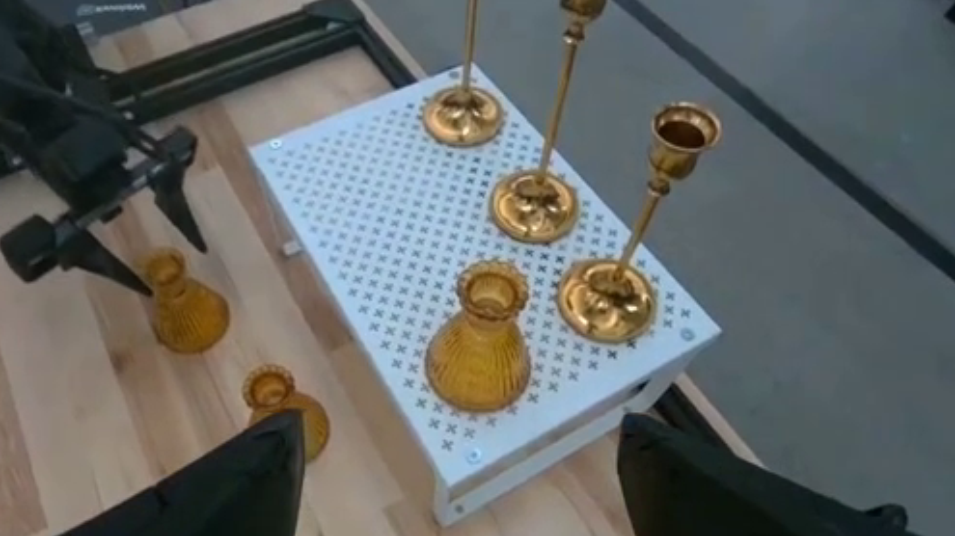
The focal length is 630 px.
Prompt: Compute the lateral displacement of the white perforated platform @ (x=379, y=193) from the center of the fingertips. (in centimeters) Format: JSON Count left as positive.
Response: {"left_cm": 3.0}

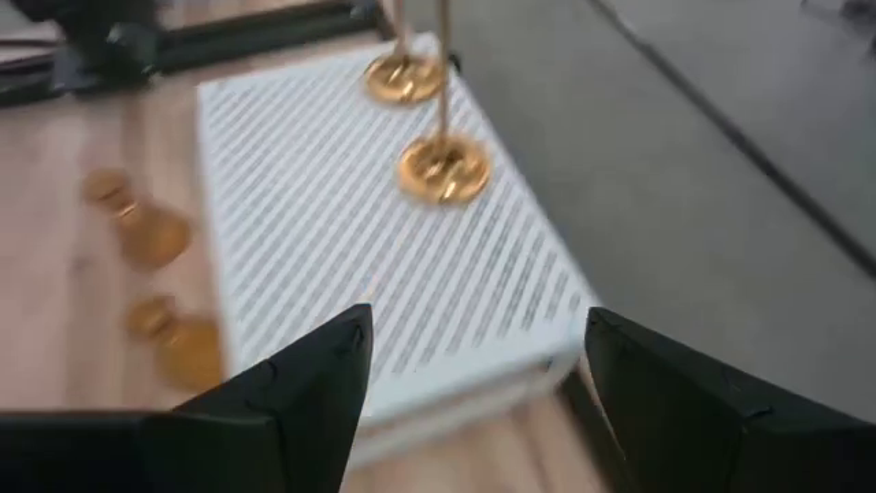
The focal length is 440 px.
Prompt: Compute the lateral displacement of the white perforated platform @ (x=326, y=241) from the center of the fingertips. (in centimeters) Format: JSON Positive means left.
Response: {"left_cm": 8.6}

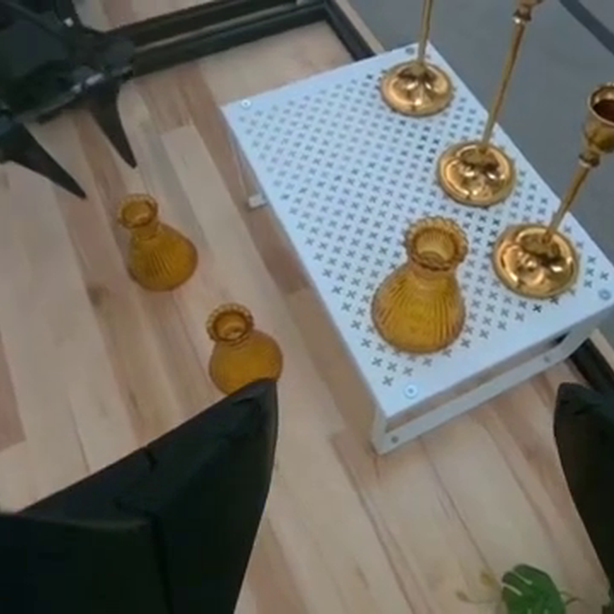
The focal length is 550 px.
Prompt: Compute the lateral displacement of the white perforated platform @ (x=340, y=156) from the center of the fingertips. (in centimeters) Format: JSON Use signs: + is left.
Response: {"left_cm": 3.3}

